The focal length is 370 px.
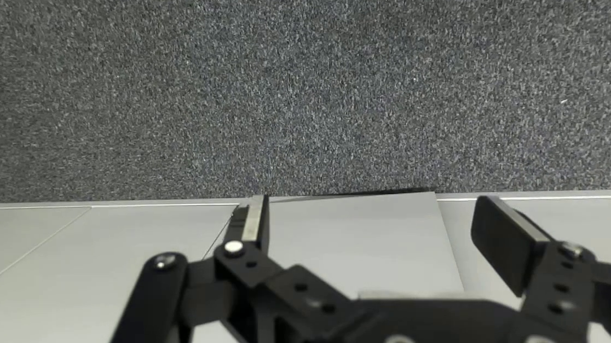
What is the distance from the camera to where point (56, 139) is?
145.8 centimetres

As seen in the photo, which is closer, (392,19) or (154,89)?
(392,19)

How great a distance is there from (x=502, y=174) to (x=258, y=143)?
2.640 ft

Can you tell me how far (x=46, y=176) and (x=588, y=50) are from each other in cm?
195.0

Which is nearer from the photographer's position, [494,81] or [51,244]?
[494,81]

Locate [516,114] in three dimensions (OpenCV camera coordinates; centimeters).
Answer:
(62.2, -16.9, 112.1)

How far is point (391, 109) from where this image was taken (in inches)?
46.27

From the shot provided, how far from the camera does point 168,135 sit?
4.451 ft

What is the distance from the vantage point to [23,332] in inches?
34.66

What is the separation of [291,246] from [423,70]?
2.114 ft

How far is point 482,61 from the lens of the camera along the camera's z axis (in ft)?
3.525

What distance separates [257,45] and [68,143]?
884mm

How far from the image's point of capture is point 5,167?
1.566 meters

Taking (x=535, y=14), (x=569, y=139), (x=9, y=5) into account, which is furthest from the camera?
(x=9, y=5)

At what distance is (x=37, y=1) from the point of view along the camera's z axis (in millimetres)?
1235

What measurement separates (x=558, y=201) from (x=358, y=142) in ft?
2.054

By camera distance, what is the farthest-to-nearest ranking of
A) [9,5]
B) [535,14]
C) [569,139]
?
[9,5], [569,139], [535,14]

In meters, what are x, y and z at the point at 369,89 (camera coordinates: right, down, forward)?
(0.199, -0.255, 1.160)

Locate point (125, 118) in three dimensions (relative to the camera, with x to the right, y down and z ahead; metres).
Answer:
(-0.665, -0.196, 1.359)

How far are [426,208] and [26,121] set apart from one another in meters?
1.528

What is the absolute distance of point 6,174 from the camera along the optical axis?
158.2cm

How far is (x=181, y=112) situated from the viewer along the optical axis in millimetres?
1309
